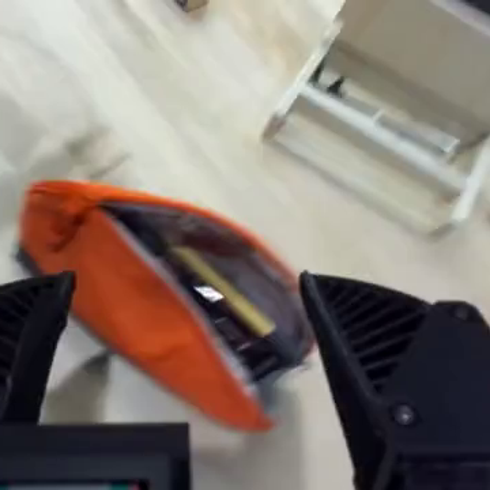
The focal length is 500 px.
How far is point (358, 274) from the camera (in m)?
0.429
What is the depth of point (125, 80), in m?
0.466
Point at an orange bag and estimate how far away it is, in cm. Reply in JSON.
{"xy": [187, 301], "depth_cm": 31.1}
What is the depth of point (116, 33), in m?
0.483
